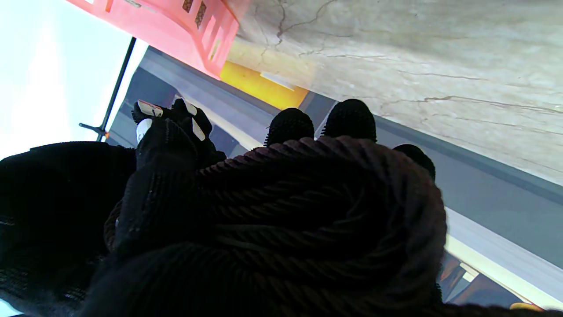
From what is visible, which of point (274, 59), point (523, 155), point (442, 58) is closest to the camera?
point (442, 58)

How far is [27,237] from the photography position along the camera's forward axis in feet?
0.36

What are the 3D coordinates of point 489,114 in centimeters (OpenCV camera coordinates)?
(19.0, -4.6, 21.0)

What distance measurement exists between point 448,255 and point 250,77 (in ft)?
1.82

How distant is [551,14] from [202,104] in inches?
27.72

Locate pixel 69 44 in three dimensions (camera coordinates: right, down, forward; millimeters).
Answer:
(-693, -412, 798)

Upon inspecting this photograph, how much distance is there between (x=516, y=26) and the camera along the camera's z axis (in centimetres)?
11.2

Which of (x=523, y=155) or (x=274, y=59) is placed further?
(x=274, y=59)

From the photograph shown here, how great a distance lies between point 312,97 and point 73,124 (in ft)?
3.14

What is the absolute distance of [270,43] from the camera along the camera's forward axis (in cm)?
34.1

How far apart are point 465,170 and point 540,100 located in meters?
0.21

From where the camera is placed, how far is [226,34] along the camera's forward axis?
30.2cm

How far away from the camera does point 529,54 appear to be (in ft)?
0.41

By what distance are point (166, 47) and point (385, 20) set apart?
30.2cm

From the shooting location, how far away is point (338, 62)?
0.913ft

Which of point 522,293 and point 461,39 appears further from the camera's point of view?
point 522,293

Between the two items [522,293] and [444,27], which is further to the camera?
[522,293]

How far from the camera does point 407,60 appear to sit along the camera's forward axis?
0.20 metres

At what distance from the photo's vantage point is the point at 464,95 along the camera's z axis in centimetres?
20.2

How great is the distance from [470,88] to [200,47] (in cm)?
26.1

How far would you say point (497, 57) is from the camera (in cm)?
13.9

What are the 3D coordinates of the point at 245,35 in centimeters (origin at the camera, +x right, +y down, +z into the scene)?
(-4.4, -19.8, 36.0)

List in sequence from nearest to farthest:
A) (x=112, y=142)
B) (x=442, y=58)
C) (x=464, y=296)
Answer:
(x=442, y=58) < (x=464, y=296) < (x=112, y=142)
